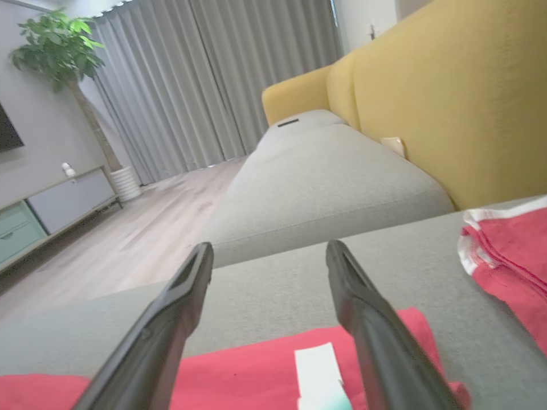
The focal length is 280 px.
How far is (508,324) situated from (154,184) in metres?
4.22

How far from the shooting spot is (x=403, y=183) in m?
0.59

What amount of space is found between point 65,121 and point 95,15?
1409 mm

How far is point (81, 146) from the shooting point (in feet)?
10.35

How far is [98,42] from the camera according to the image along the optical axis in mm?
3166

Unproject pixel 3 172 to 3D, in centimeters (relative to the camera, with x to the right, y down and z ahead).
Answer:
(-221.7, -27.0, 220.2)

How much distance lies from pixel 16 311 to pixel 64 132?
88.14 inches

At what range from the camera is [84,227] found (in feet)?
9.03

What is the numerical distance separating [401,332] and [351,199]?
1.741ft

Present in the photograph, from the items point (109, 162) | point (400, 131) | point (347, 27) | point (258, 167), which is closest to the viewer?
point (400, 131)

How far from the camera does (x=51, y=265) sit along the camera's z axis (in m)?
1.96

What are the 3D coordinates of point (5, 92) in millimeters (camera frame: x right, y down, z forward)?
(-2382, -1009, 2419)

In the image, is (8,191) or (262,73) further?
(262,73)

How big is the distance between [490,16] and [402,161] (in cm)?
32.8

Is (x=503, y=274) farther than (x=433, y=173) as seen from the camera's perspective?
No

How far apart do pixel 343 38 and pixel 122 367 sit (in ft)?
11.54

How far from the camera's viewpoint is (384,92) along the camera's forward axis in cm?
94.4

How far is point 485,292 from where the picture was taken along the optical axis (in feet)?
0.75

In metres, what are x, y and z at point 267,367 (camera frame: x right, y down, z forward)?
(-0.004, 0.118, 0.193)

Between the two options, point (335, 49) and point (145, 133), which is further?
point (145, 133)

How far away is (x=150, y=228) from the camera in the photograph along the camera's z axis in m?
2.04

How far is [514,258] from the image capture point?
0.682ft

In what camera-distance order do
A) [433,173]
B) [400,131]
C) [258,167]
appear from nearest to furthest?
[433,173]
[400,131]
[258,167]
